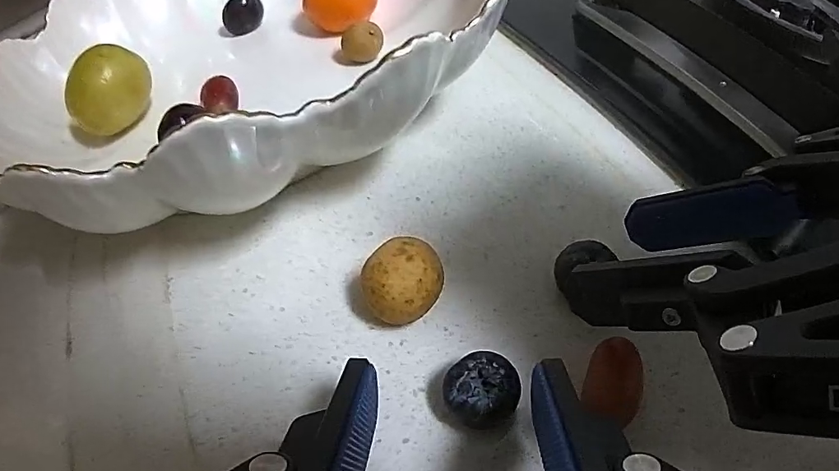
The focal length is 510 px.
The blueberry has a width of 0.8 in.
Along the camera's viewing axis, the blueberry is 5.2 in out.
